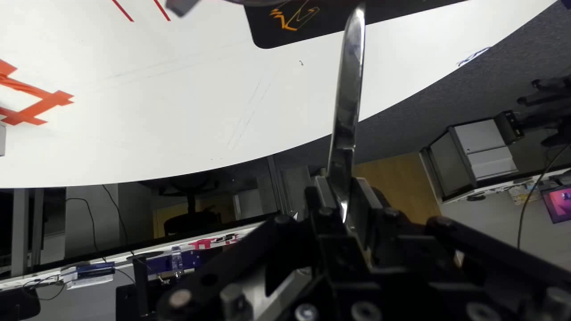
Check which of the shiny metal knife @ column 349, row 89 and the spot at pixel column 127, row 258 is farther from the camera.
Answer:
spot at pixel column 127, row 258
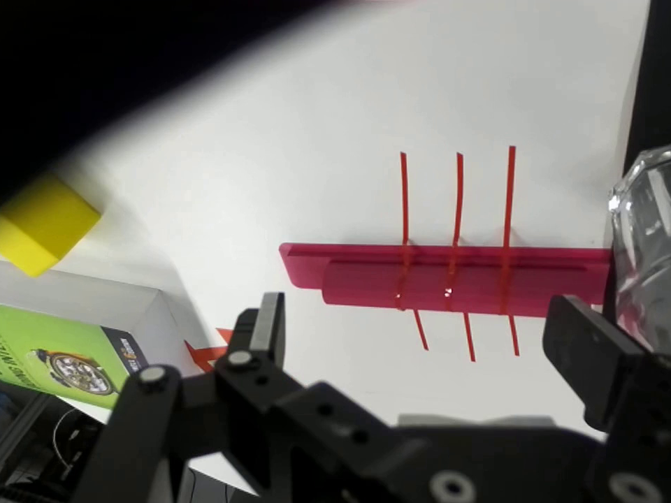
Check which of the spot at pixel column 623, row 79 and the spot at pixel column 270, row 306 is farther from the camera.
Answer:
spot at pixel column 623, row 79
